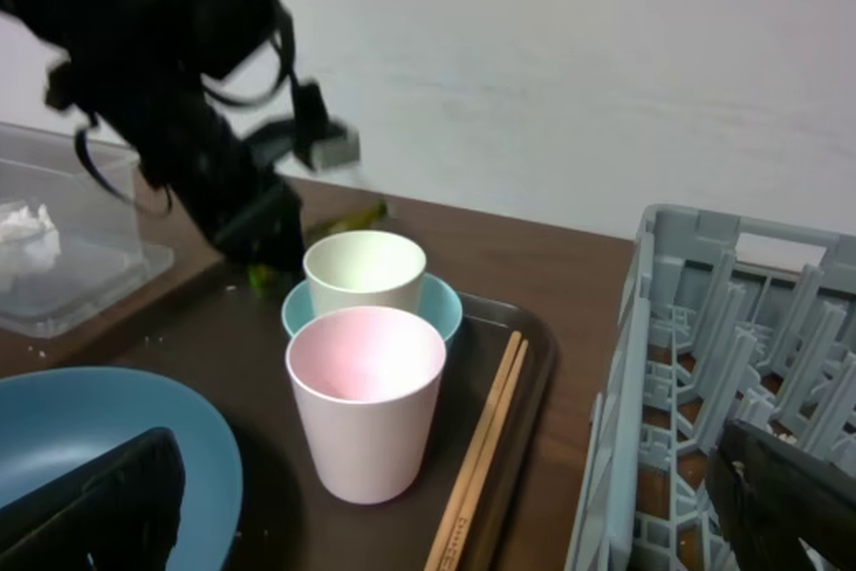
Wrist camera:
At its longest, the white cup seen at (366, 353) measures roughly 0.099 meters.
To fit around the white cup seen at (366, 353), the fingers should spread 0.064 meters.
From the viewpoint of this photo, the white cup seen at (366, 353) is 0.293 meters away.
